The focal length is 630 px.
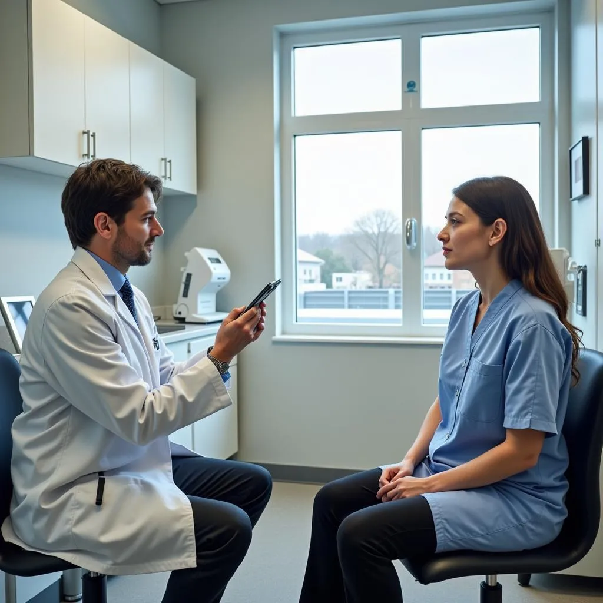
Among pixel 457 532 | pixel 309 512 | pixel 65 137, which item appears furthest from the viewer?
pixel 309 512

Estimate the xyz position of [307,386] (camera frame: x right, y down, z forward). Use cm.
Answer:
(3, 46, 339)

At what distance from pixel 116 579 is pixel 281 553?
2.07ft

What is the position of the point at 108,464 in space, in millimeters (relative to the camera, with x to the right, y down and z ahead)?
(-422, 358, 1378)

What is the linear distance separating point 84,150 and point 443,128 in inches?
73.3

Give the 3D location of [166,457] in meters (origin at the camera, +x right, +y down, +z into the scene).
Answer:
(-0.32, 0.37, 1.51)

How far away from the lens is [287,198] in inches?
140

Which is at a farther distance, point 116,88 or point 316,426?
point 316,426

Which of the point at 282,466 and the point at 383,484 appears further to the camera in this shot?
the point at 282,466

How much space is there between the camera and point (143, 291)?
11.2 feet

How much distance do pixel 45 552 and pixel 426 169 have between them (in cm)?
269

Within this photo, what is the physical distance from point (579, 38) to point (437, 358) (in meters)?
1.61

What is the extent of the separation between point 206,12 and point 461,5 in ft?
4.55

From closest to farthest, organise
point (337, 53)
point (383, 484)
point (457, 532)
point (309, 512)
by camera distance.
1. point (457, 532)
2. point (383, 484)
3. point (309, 512)
4. point (337, 53)

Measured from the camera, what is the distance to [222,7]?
3488mm

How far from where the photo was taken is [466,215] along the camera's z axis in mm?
1521

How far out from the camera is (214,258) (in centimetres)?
338

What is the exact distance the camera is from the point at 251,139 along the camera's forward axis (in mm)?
3477

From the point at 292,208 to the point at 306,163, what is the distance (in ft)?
0.86

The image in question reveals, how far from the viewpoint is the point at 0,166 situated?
239 centimetres

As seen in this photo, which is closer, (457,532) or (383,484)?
(457,532)

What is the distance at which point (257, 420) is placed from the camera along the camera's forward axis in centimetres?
346

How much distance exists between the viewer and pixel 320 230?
140 inches
